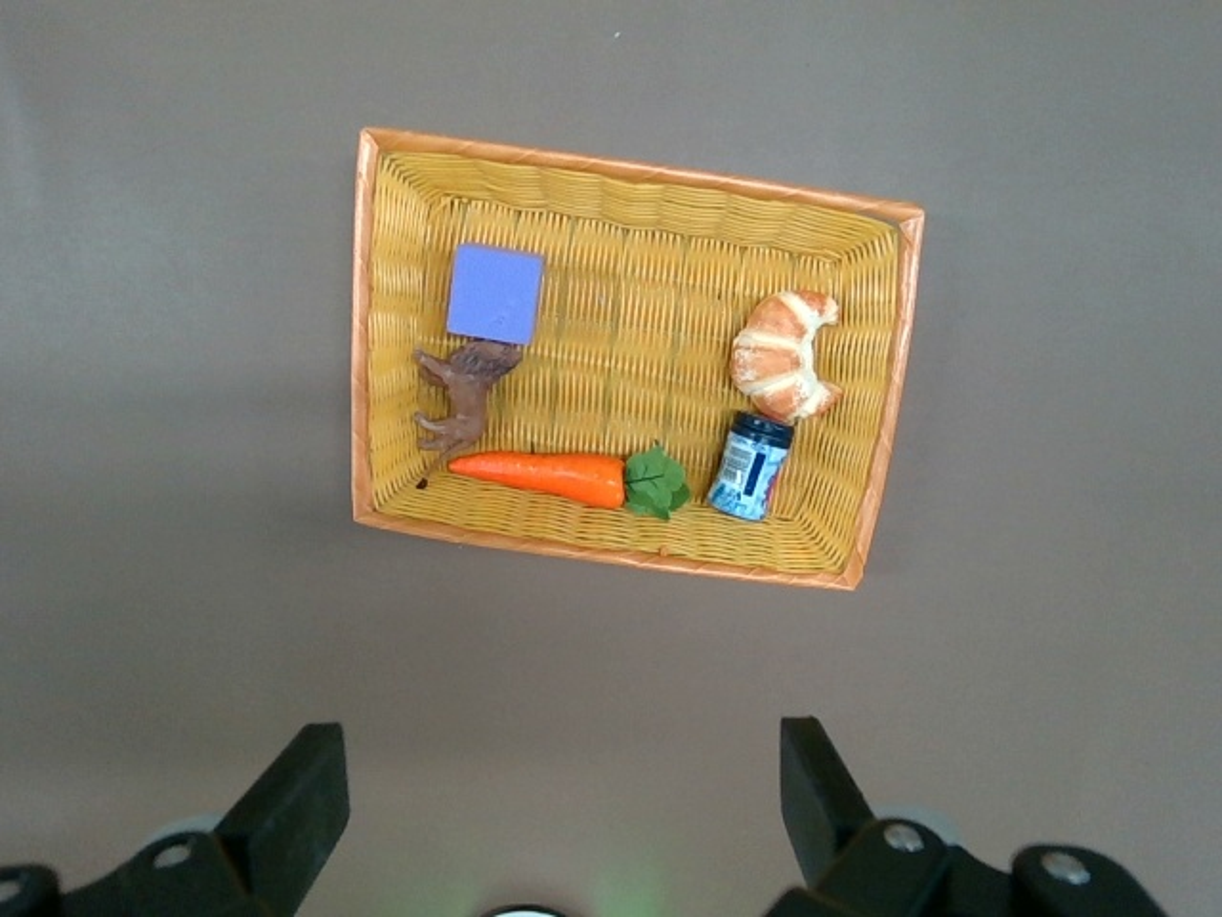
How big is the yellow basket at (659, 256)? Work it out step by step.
Real size: about 39.4 cm
Opposite edges: (354, 326), (899, 400)
Size in the image = sqrt((899 - 354)^2 + (400 - 326)^2) = 550 px
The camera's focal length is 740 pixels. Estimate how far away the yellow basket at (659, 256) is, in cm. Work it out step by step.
Depth = focal length * real size / size in the image = 740 * 39.4 / 550 = 53.0 cm
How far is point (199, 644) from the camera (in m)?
0.645
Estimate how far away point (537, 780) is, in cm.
66.9
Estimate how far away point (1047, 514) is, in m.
0.612
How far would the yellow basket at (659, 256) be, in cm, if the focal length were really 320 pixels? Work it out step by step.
Depth = focal length * real size / size in the image = 320 * 39.4 / 550 = 22.9 cm
